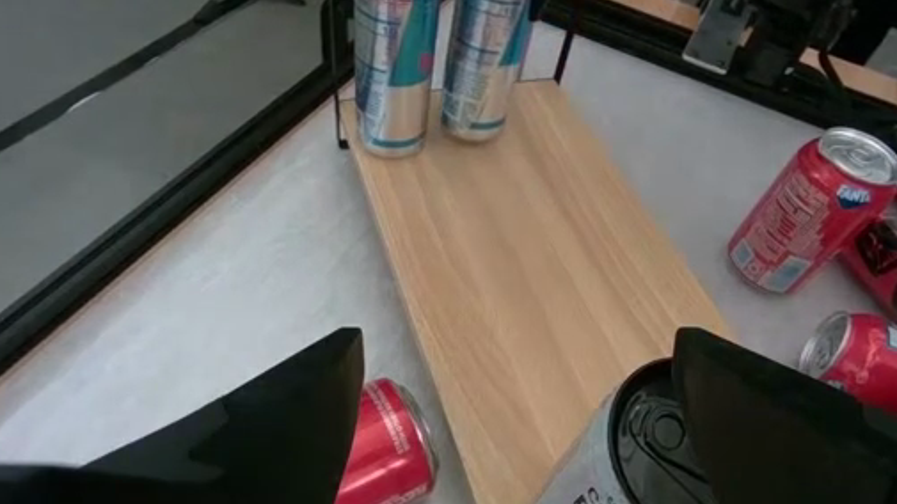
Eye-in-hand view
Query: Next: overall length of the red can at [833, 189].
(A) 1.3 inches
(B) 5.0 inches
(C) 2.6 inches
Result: (B)
